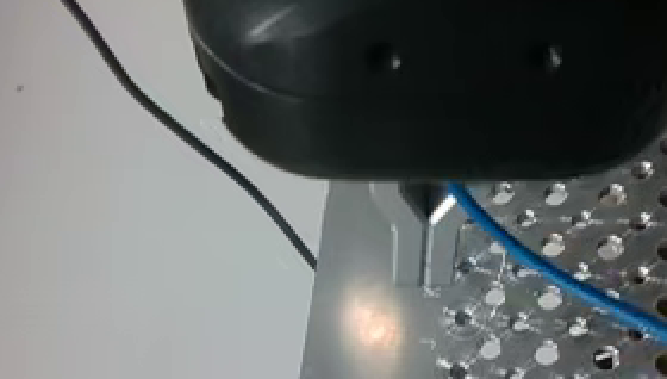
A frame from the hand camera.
Determine whether point (384, 301) is positioned at a distance of less than 70 centimetres from the camera. Yes or no?
Answer:
Yes.
Camera-to-point (522, 287) range?
Answer:
Maybe 26.4 centimetres.
Depth check: is point (665, 213) in front of point (65, 39) from the camera's point of view? Yes or no?
Answer:
Yes.
Say whether point (79, 315) is located less than 50 centimetres from the camera that shot this. Yes or no?
Answer:
No.
Report the depth value at point (518, 339).
Answer:
That's 25.8 centimetres.
